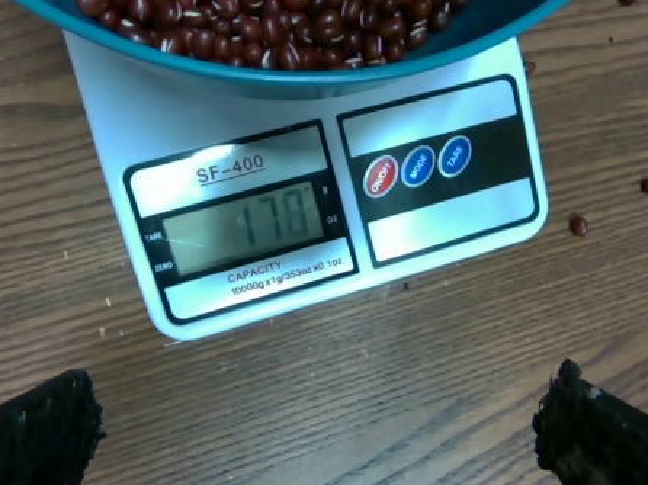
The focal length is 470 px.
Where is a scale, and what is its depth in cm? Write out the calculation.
Location: (294, 201)
Endpoints: (110, 192), (525, 75)
Span in the image = √((525 - 110)² + (192 - 75)²) = 431 px
Actual span ≈ 15.1 cm
Depth = focal length · actual span / span in the image = 470 · 15.1 / 431 = 16.5 cm
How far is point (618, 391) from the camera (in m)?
0.20
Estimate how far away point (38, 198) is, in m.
0.17
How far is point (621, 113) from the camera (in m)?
0.20
